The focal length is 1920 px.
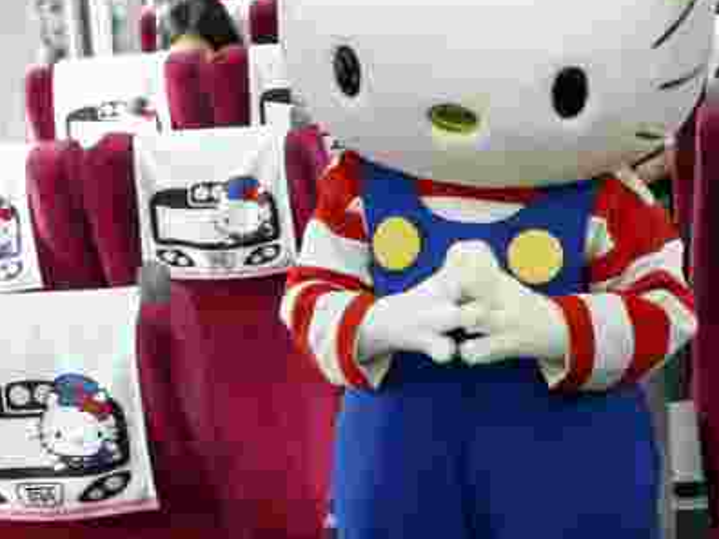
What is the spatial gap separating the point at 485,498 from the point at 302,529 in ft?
4.43

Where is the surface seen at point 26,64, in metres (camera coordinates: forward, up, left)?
(8.01, 0.86, 1.39)

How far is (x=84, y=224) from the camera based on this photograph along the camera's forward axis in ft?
14.1

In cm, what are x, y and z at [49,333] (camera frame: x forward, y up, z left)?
(258, -8, 42)

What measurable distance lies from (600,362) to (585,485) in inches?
7.2

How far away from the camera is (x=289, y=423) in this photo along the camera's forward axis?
3936 mm

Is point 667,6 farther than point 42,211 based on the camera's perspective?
No

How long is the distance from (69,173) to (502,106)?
6.10ft

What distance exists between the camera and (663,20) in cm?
260

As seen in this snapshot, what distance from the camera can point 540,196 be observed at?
2717mm

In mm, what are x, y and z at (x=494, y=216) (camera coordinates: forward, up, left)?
(2711, 72, -185)

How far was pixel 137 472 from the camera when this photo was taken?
2566 millimetres

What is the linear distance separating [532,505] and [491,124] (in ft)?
1.73

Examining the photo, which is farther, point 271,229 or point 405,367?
point 271,229

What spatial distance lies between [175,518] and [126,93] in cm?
347

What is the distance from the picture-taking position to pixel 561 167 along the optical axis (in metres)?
2.65

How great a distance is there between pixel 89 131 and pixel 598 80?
359 centimetres

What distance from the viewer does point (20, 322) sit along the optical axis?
2591mm

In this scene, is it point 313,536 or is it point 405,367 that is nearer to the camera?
point 405,367

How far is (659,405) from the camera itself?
240 inches

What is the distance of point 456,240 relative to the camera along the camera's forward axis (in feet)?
8.92
